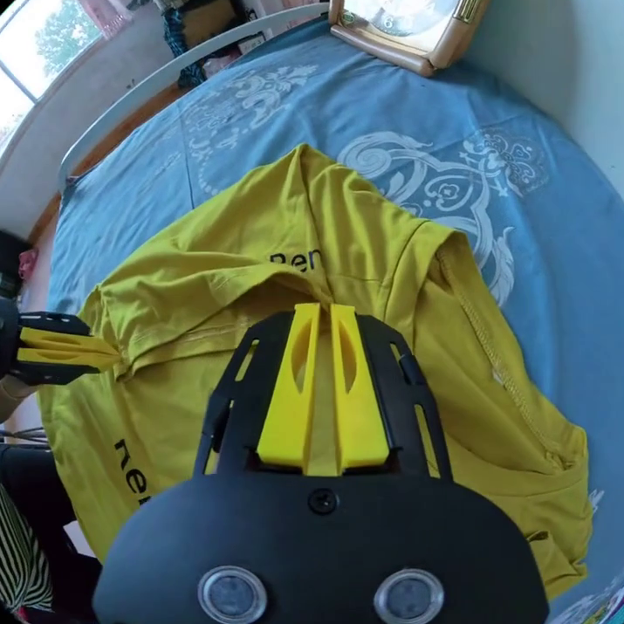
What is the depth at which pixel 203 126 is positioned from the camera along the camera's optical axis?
15.37 inches

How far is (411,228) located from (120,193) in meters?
0.587

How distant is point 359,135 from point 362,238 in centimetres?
18.1

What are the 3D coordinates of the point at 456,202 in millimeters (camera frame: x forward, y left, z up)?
(230, -163, 125)

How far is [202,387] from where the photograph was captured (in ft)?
0.789

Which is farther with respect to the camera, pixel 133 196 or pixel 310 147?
pixel 133 196

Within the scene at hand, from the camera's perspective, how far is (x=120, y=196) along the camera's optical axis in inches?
15.85

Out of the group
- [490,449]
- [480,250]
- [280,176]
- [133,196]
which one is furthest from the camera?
[133,196]

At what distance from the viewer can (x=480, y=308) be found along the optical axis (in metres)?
0.196

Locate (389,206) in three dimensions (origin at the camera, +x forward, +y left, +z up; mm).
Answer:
(238, -82, 113)

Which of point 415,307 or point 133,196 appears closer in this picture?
point 415,307

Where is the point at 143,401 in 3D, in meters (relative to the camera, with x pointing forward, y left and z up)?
(0.252, 0.210, -0.109)

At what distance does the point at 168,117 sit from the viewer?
17.66 inches

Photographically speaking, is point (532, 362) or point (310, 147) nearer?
point (532, 362)

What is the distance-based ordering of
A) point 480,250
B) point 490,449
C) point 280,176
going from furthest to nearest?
point 280,176, point 480,250, point 490,449

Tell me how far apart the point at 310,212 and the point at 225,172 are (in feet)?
0.604

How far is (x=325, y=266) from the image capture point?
238 millimetres

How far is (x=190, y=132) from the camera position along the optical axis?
0.396 metres

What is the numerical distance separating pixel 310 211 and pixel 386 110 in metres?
0.231

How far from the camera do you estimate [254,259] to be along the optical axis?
0.247 m

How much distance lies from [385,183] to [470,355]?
212 millimetres

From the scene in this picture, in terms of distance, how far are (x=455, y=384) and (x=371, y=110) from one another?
15.48 inches

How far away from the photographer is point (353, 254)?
234mm
